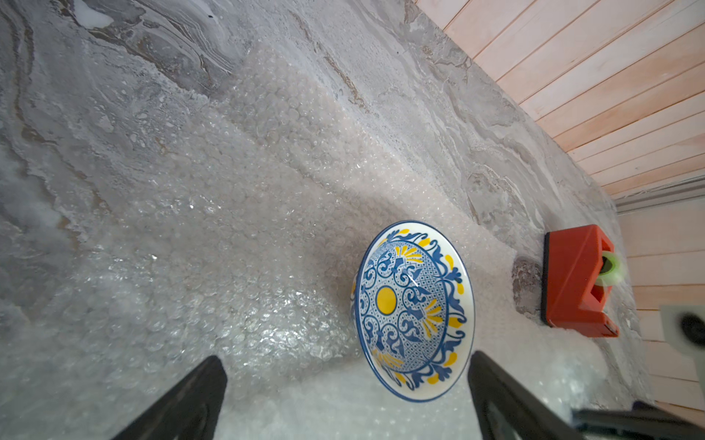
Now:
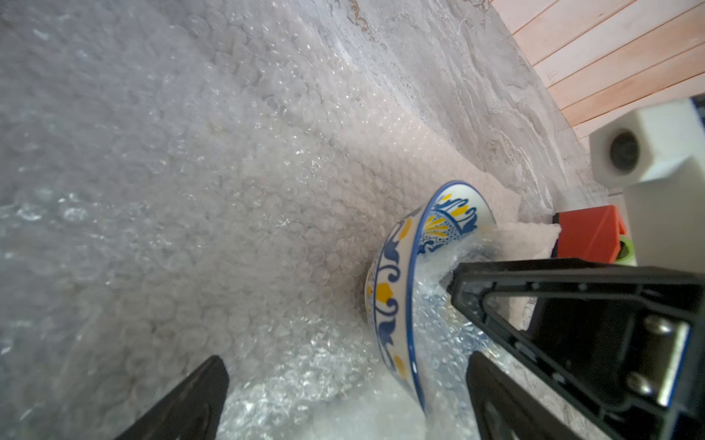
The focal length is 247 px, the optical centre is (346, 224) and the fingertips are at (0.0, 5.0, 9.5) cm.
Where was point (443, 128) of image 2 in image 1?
[427, 169]
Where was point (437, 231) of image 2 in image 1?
[415, 258]
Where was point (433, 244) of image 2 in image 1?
[414, 268]
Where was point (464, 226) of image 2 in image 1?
[433, 255]
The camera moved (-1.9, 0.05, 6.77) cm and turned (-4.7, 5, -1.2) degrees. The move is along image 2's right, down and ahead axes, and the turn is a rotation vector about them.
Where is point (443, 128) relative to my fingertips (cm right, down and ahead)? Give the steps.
In image 1: (427, 169)
Lens distortion: small
Without the rotation = (427, 169) rotated by (4.7, -5, 1.2) degrees = (407, 150)
Shift in x = 407 - 443 = -36 px
Pixels from centre = 407 - 346 = 61 px
Depth = (focal length * move right - pixels from centre * move ahead) / shift = (247 * (-1.9) - 61 * 6.77) / (-36) = (-469.3 - 412.97) / (-36) = -882.27 / (-36) = 24.5 cm
Right of the camera: about 9.6 cm
Down from the camera: about -9.0 cm
Offset = (right, down, depth) - fingertips = (9.6, -9.0, 24.5) - (0.0, 5.0, 9.5) = (9.6, -14.0, 15.0) cm
Between the fingers? no
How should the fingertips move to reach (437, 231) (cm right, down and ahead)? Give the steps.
In image 1: (415, 258)
Lens distortion: small
Without the rotation = (415, 258) rotated by (4.7, -5, 1.2) degrees = (391, 238)
Shift in x = 391 - 437 = -46 px
Pixels from centre = 391 - 346 = 45 px
Depth = (focal length * move right - pixels from centre * move ahead) / shift = (247 * (-1.9) - 45 * 6.77) / (-46) = (-469.3 - 304.65) / (-46) = -773.95 / (-46) = 16.8 cm
Right of the camera = (x - centre x) * depth / focal length = (437 - 346) * 16.8 / 247 = 6.2 cm
Down from the camera = (y - centre y) * depth / focal length = (231 - 224) * 16.8 / 247 = 0.5 cm
Offset = (right, down, depth) - fingertips = (6.2, 0.5, 16.8) - (0.0, 5.0, 9.5) = (6.2, -4.5, 7.3) cm
Between the fingers? no
